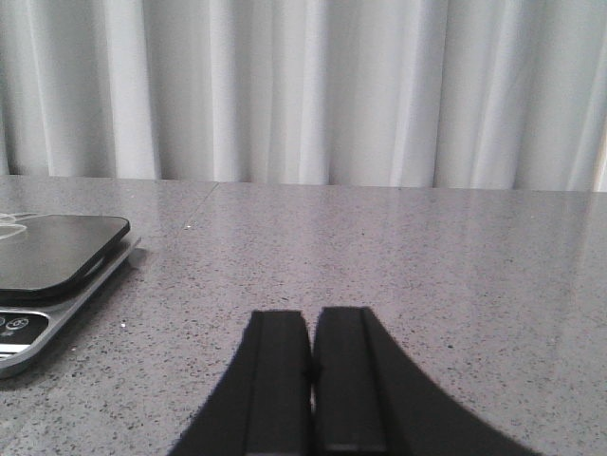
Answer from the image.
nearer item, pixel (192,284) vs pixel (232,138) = pixel (192,284)
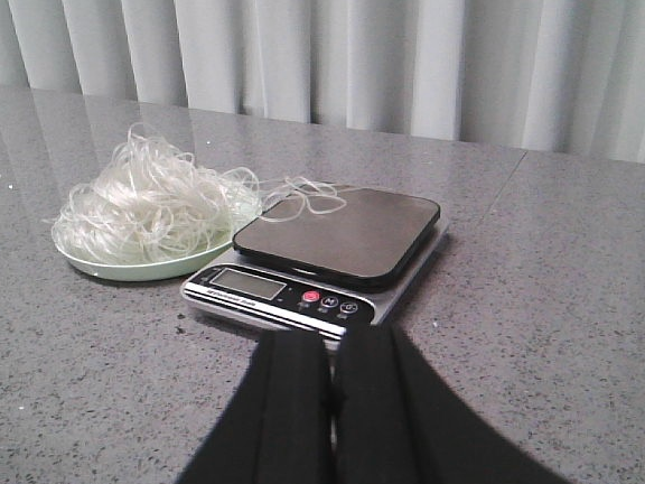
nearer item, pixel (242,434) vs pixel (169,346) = pixel (242,434)
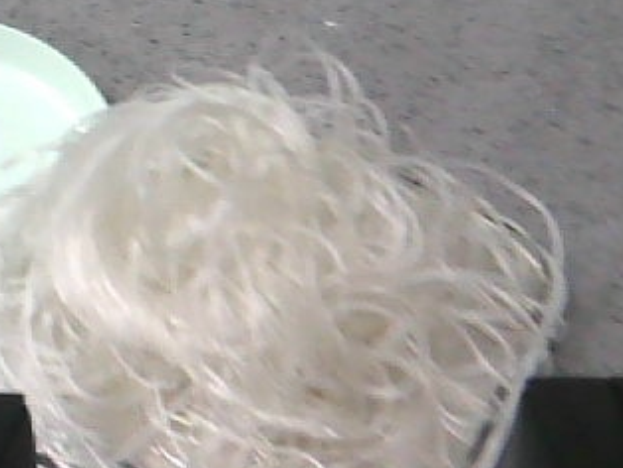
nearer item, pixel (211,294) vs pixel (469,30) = pixel (211,294)
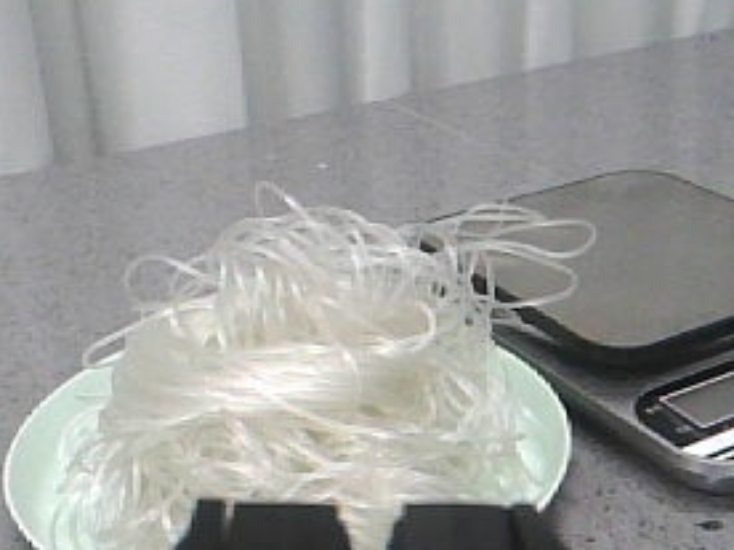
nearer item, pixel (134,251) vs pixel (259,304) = pixel (259,304)
